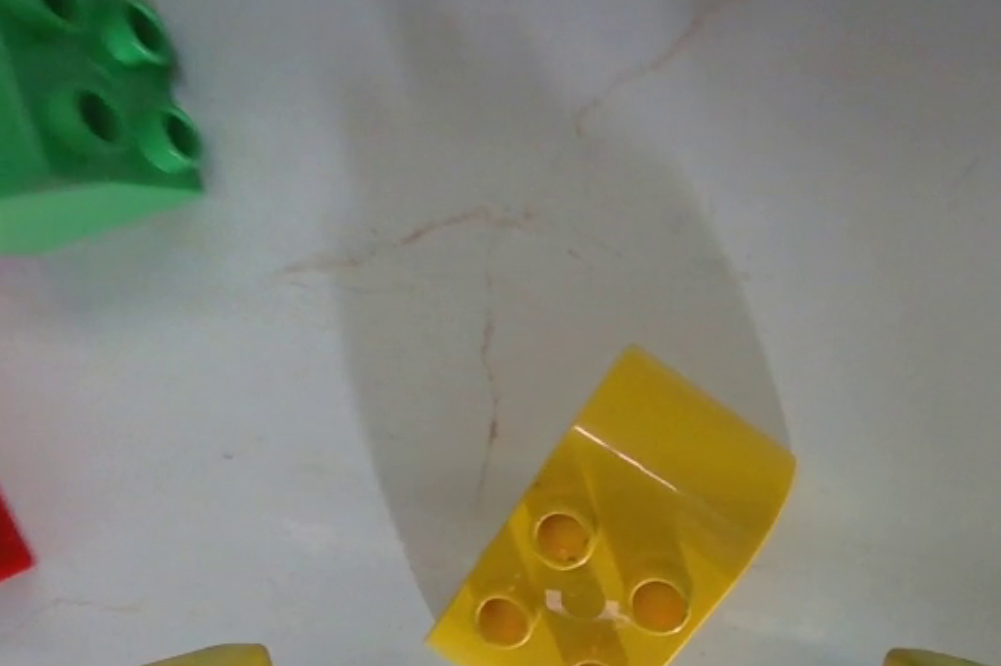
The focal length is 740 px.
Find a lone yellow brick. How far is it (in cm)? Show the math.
Location: (613, 571)
Edge pixels: (524, 491), (707, 617)
Size in pixels = sqrt((707 - 524)^2 + (617 - 491)^2) = 222 px
True size: about 3.1 cm
Distance = focal length * true size / size in pixels = 740 * 3.1 / 222 = 10.3 cm
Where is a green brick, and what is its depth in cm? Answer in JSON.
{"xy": [74, 102], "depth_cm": 9.6}
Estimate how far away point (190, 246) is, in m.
0.13
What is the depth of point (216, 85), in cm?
12.0
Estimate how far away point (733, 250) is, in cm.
11.1
